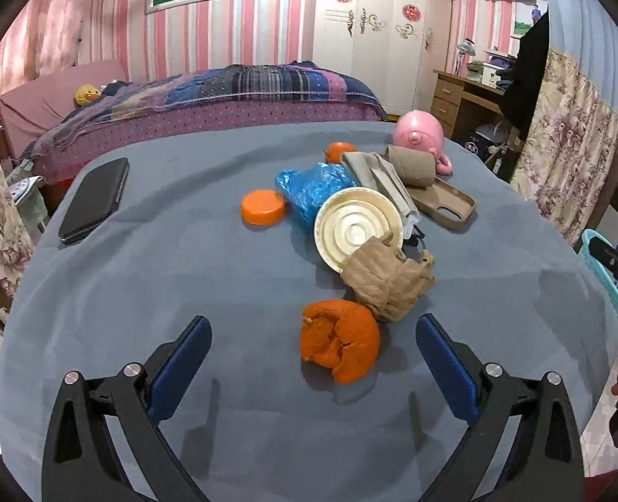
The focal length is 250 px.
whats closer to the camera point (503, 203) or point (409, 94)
Going with point (503, 203).

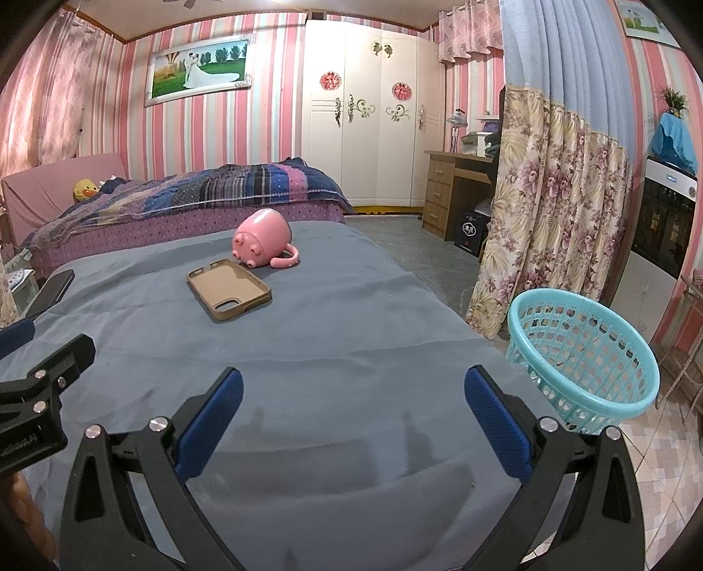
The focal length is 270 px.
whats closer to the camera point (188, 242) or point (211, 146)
Going with point (188, 242).

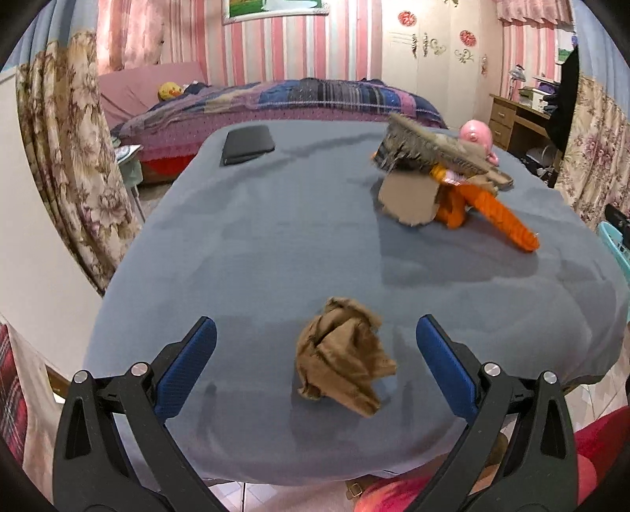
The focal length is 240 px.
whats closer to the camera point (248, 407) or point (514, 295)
Going with point (248, 407).

